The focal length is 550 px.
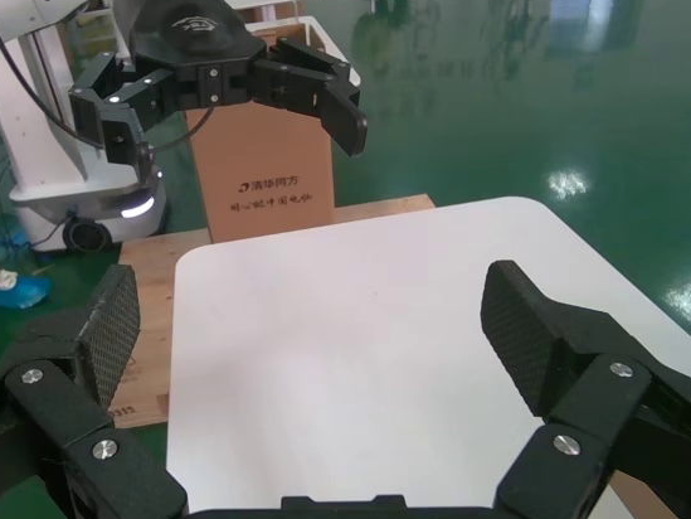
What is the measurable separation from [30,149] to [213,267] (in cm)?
160.2

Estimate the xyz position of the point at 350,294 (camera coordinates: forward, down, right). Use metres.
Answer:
(0.739, 0.046, 0.004)

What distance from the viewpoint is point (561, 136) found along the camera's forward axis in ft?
8.663

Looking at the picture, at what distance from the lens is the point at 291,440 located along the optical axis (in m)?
0.554

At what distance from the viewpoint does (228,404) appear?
585 mm

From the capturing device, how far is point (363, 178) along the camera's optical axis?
94.04 inches

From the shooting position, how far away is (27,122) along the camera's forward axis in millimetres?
1892

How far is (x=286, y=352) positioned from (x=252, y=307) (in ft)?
0.304

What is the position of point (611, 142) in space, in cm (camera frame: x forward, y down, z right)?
(258.4, -52.1, 117.1)

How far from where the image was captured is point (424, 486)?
1.695 ft

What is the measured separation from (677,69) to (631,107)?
60.2 cm

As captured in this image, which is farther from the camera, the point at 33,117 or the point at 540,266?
the point at 33,117

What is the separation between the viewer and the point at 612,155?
2.495 meters

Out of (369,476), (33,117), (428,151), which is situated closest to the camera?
(369,476)

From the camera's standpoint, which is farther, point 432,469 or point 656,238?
point 656,238

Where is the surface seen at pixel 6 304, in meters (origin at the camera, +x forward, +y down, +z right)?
(2.007, 0.177, -1.327)

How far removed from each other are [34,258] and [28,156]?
1.645 ft

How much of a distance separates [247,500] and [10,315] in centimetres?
196.6

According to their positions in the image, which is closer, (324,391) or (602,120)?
(324,391)

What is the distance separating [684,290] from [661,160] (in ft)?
2.760

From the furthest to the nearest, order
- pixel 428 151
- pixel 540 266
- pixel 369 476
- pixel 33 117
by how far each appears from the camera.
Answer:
1. pixel 428 151
2. pixel 33 117
3. pixel 540 266
4. pixel 369 476

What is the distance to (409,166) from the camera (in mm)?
2466

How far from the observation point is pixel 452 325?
69.3 centimetres
